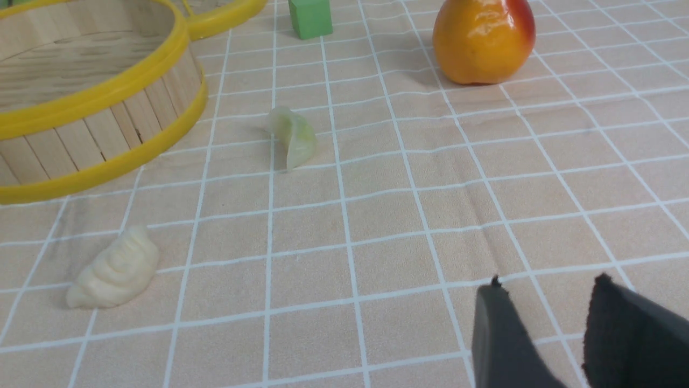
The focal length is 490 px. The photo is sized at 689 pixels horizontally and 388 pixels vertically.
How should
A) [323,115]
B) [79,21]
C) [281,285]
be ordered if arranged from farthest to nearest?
[79,21], [323,115], [281,285]

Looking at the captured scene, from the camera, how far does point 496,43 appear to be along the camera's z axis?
1.209ft

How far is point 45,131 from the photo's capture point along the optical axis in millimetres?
312

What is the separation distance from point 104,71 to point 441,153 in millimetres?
296

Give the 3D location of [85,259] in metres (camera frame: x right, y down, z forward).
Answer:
(-0.165, 0.035, 0.301)

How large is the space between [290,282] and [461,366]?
0.10m

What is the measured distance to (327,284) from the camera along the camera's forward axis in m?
0.27

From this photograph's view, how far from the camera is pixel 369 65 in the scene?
44.9 centimetres

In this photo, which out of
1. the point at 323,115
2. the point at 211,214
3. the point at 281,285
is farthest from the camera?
the point at 323,115

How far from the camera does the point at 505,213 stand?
0.30 metres

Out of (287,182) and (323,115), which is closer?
(287,182)

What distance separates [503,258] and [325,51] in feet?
0.95

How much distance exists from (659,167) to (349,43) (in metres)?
0.29

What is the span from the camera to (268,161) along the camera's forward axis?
0.36 metres

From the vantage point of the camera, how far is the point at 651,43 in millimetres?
438

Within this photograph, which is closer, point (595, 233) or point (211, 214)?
point (595, 233)

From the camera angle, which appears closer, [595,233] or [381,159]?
[595,233]

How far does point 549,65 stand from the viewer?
42.5 cm

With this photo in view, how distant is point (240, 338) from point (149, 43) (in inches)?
12.43

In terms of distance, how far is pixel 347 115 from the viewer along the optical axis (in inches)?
15.48

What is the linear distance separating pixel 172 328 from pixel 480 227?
183mm

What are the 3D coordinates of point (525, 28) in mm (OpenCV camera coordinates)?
(128, -131, 368)

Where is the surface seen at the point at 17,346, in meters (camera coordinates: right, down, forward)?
(-0.179, 0.076, 0.260)
